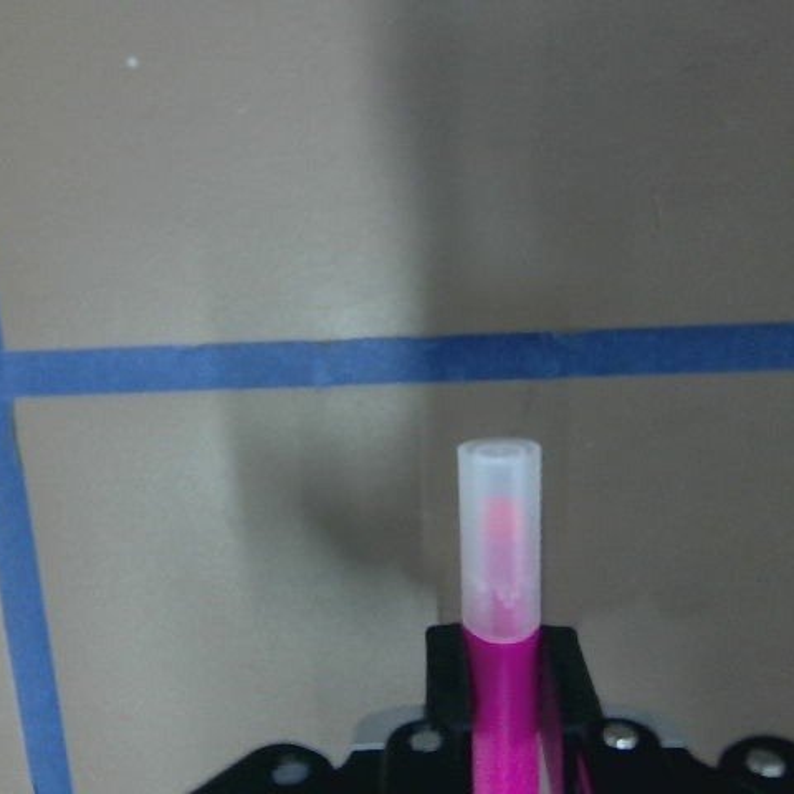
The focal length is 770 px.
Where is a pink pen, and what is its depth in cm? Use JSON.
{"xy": [497, 467], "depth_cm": 14.2}
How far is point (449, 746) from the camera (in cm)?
11.0
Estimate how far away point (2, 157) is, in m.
0.155
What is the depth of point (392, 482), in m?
0.168
